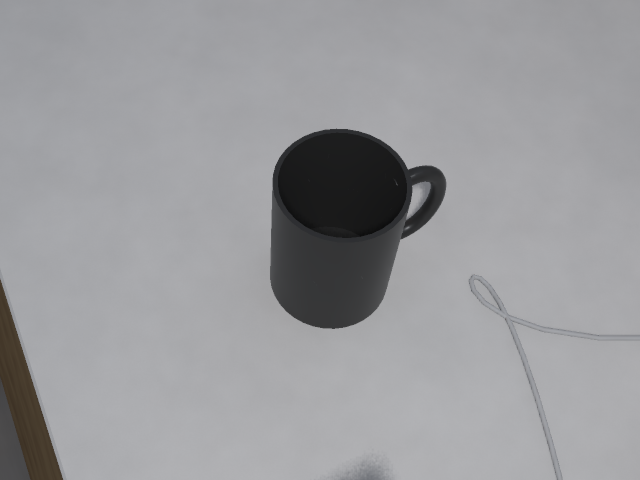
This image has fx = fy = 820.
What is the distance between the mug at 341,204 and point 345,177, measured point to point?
3.0 cm.

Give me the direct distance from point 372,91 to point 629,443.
31.4 cm.

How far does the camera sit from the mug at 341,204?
54.2 cm.

